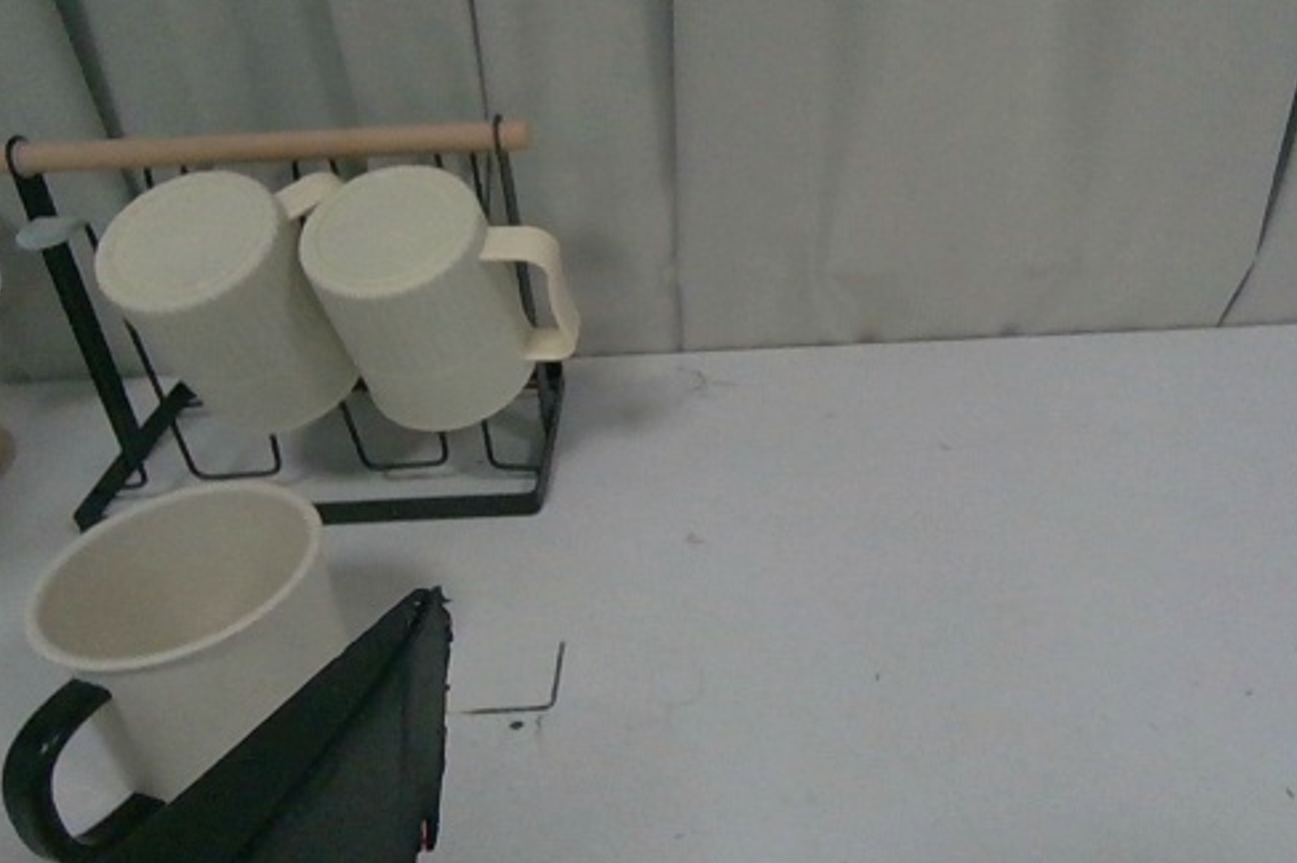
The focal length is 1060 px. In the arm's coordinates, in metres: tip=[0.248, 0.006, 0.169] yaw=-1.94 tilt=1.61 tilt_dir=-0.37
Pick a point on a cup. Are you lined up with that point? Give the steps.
Cup: pixel (185, 616)
Going straight down, the gripper lands: below the image
Gap right in the image ≈ -0.235 m
Gap up in the image ≈ 0.237 m
Image right, in the arm's axes = (cos(yaw), sin(yaw)) = (cos(-1.94), sin(-1.94)) = (-0.361, -0.933)
Image up, in the arm's axes = (-sin(yaw), cos(yaw)) = (0.933, -0.361)
Move = gap right × image right + gap up × image up = -0.235 × (-0.361, -0.933) + 0.237 × (0.933, -0.361) = (0.306, 0.134) m
New position = tip + move = (0.248, 0.006) + (0.306, 0.134) = (0.554, 0.140) m
Length of the move = √(0.306² + 0.134²) = 0.334 m
Lined up (within 0.02 m)? 0.334 ≥ 0.02, so no
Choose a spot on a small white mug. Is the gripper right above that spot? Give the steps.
Small white mug: pixel (198, 265)
Going straight down, the gripper lands: below the image
Gap right in the image ≈ -0.229 m
Gap up in the image ≈ 0.306 m
Image right, in the arm's axes = (cos(yaw), sin(yaw)) = (cos(-1.94), sin(-1.94)) = (-0.361, -0.933)
Image up, in the arm's axes = (-sin(yaw), cos(yaw)) = (0.933, -0.361)
Move = gap right × image right + gap up × image up = -0.229 × (-0.361, -0.933) + 0.306 × (0.933, -0.361) = (0.368, 0.103) m
New position = tip + move = (0.248, 0.006) + (0.368, 0.103) = (0.616, 0.109) m
Length of the move = √(0.368² + 0.103²) = 0.382 m
Lined up (within 0.02 m)? 0.382 ≥ 0.02, so no
